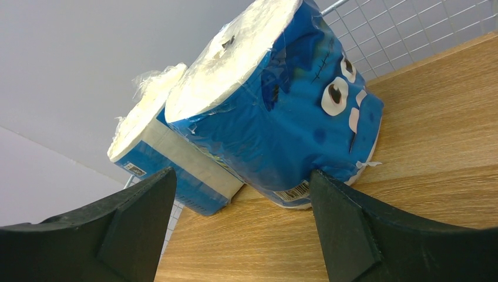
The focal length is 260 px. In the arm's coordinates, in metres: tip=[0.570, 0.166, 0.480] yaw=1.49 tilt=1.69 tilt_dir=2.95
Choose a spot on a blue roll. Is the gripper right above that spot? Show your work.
Blue roll: pixel (272, 105)
Spot straight below the gripper: (282, 201)
Gap right in the picture: about 0.042 m, ignoring height (the point only appears left of the landing spot because of the viewpoint)
Gap up in the picture: about -0.004 m
Picture right, in the arm's axes = (cos(yaw), sin(yaw)) = (cos(1.49), sin(1.49)) = (0.081, 0.997)
Picture up, in the arm's axes = (-sin(yaw), cos(yaw)) = (-0.997, 0.081)
Move = gap right * picture right + gap up * picture up = 0.042 * (0.081, 0.997) + (-0.004) * (-0.997, 0.081) = (0.007, 0.042) m
Target = tip + move = (0.570, 0.166) + (0.007, 0.042) = (0.577, 0.208) m
Length of the move = sqrt(0.007^2 + 0.042^2) = 0.043 m
Lined up (within 0.02 m)? 0.043 >= 0.02, so no
